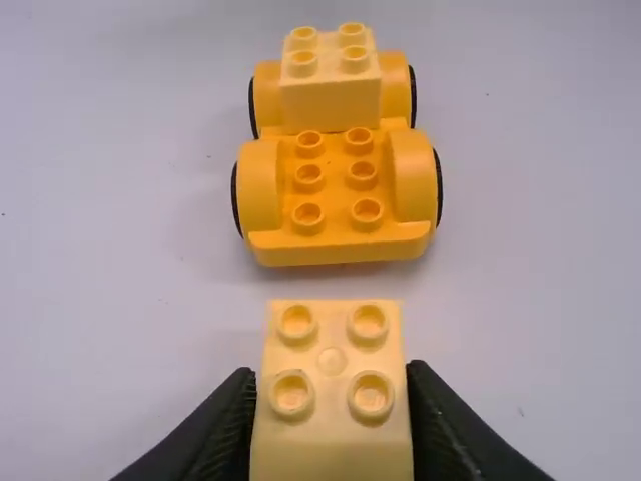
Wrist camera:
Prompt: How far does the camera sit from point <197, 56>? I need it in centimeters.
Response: About 22 centimeters.

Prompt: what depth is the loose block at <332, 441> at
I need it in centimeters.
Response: Looks like 8 centimeters.

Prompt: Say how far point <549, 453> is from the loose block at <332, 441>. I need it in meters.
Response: roughly 0.06 meters

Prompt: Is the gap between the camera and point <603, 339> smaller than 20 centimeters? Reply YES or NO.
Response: YES

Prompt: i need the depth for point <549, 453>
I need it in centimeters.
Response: The depth is 9 centimeters.

